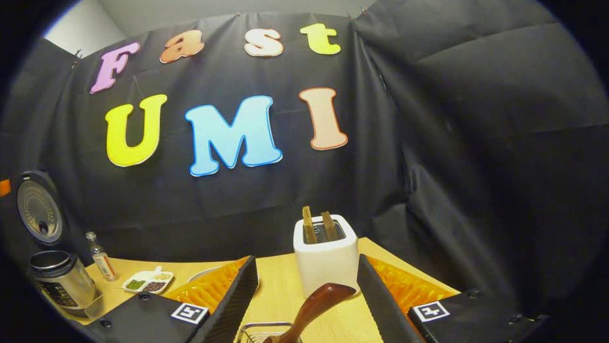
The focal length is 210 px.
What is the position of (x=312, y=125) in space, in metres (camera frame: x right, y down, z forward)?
(0.034, -0.215, 0.835)

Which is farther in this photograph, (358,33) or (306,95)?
(358,33)

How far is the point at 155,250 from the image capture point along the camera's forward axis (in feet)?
2.046

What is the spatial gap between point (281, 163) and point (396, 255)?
649mm

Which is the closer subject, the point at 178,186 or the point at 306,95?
the point at 178,186

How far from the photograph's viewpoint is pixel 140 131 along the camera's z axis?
2.057 feet

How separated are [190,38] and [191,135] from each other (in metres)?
0.593

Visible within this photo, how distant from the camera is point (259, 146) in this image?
76.7 centimetres

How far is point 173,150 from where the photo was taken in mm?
678

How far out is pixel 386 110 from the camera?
2.893ft

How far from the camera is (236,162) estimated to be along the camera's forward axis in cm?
74.1

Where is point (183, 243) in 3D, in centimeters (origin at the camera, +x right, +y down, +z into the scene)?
(-46.4, 31.1, 66.1)

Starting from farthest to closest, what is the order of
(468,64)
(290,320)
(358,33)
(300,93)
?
(358,33)
(300,93)
(468,64)
(290,320)

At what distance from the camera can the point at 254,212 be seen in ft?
2.436

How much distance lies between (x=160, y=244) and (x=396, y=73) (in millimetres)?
1359

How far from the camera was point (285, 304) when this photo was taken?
0.364 m

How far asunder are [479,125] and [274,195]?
0.801 meters

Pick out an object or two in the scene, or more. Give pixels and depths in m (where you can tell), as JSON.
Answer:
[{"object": "wooden spoon", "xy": [300, 325]}, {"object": "white toaster", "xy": [325, 259], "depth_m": 0.342}, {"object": "desk", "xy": [449, 288]}, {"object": "small bottle", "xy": [100, 259]}, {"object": "rice cooker", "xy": [59, 285]}]
